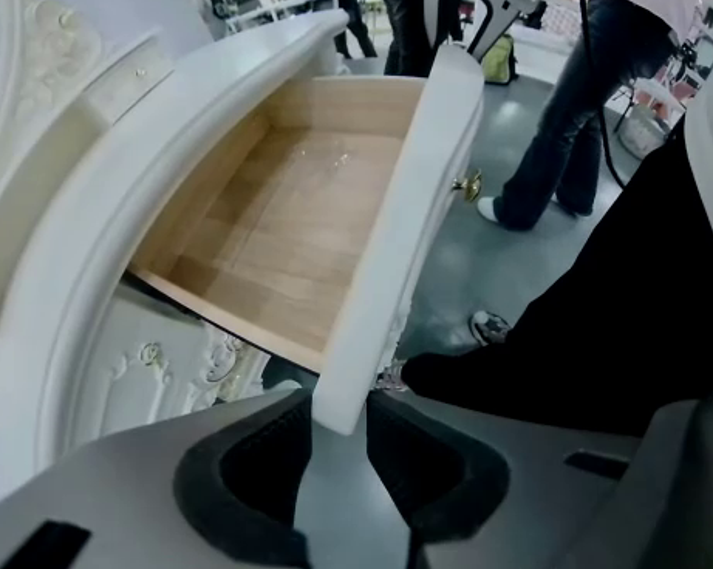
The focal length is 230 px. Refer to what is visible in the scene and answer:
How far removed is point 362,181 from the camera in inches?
10.11

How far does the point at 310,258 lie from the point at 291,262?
0.020 metres

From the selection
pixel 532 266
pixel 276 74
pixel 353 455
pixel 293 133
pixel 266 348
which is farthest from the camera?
pixel 532 266

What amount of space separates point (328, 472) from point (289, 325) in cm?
73.5

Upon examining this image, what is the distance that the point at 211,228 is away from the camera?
25.8cm

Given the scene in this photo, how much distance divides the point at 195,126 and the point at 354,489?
94.2cm

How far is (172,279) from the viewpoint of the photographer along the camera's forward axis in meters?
0.236

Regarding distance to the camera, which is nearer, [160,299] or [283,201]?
[160,299]

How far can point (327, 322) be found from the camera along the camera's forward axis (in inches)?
7.99

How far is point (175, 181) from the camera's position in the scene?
13.7 centimetres

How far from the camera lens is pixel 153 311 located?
0.166 meters

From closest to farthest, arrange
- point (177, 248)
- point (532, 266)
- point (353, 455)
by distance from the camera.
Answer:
point (177, 248) → point (353, 455) → point (532, 266)

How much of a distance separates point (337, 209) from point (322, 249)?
52 mm

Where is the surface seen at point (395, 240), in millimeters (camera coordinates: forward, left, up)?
(109, -19, 21)

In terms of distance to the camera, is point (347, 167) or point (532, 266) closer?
point (347, 167)

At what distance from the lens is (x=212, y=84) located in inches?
6.15

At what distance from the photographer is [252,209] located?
0.261 metres

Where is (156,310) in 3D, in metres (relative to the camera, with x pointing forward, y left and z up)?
(0.171, 0.182, -0.025)

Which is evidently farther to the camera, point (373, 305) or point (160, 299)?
point (160, 299)

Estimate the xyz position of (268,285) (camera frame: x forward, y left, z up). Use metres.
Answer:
(0.222, 0.088, -0.001)

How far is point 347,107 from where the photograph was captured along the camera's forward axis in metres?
0.261

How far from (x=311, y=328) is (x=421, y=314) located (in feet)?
2.214

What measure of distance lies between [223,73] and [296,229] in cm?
18.9
